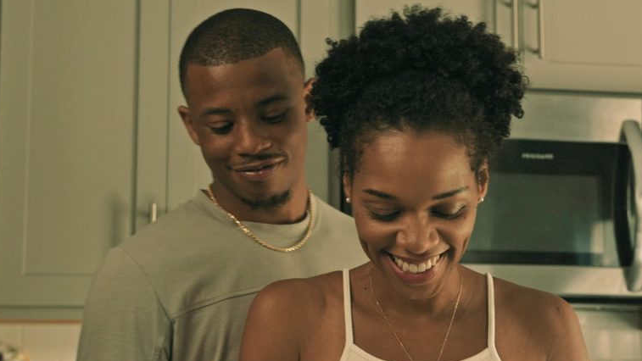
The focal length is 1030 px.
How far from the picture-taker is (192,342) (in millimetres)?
1328

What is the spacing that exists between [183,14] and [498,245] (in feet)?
2.82

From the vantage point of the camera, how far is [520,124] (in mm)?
2290

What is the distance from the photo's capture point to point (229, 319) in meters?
1.34

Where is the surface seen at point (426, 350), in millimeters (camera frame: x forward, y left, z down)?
(1211, -124, 201)

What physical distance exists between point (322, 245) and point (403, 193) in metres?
0.37

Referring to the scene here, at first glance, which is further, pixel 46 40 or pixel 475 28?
pixel 46 40

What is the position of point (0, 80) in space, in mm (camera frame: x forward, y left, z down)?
(2204, 684, -213)

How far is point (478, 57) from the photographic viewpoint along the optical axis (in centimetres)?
121

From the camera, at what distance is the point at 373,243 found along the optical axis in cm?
115

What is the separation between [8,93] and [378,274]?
1233 mm

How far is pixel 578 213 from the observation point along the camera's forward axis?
7.55ft

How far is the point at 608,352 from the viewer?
2.75m

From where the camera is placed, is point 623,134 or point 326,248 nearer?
point 326,248

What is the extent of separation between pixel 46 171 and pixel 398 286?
48.4 inches

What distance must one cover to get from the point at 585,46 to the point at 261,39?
124 centimetres

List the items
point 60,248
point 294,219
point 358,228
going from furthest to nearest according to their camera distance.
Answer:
point 60,248
point 294,219
point 358,228

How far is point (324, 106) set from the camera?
1.27 m

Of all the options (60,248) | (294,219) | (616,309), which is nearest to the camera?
(294,219)

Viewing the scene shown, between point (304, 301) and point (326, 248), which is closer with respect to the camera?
point (304, 301)

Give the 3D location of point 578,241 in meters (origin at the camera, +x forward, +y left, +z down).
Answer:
(2.29, -0.58, 0.14)

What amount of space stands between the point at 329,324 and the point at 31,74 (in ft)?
4.08

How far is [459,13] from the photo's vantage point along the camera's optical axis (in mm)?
2332
